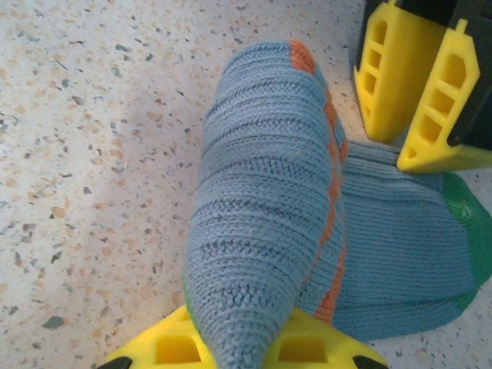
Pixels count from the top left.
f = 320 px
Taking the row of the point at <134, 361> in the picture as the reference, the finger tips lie above it.
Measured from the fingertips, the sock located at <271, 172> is 5 centimetres away.
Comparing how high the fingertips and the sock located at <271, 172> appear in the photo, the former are lower.
